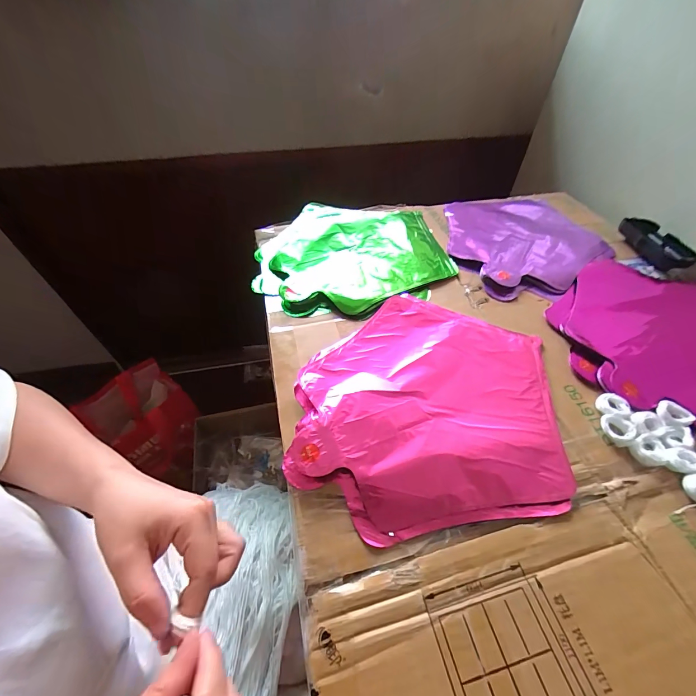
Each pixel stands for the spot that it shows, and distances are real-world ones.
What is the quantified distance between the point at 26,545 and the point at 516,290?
52.1 cm

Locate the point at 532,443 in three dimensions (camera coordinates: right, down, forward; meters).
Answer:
(0.158, 0.082, 0.281)

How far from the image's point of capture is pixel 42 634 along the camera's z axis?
8.37 inches

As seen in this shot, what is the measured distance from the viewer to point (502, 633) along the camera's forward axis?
209mm

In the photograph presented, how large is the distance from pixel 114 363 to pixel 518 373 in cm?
140.2

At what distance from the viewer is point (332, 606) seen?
0.221 m

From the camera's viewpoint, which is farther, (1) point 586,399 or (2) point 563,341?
(2) point 563,341

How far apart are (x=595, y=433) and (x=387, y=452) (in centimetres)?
19.6

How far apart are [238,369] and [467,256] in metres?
1.061

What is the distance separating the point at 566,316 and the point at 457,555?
0.301 metres

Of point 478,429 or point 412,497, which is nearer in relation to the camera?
point 412,497

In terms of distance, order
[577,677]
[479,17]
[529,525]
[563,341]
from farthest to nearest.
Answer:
1. [479,17]
2. [563,341]
3. [529,525]
4. [577,677]

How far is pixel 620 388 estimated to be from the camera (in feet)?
1.044

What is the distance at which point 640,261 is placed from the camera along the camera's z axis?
1.587ft

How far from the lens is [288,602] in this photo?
35.4cm

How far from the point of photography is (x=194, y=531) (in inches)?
8.59

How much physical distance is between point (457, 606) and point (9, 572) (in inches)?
11.21

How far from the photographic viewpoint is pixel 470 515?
25.1cm

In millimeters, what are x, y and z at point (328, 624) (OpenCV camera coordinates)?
(-13, 182, 215)

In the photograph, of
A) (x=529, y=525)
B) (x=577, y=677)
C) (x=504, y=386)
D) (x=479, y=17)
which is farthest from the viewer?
(x=479, y=17)

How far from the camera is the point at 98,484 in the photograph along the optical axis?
0.769 ft

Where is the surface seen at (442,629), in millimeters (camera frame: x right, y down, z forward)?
(61, 182, 211)

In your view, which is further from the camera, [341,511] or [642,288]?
[642,288]
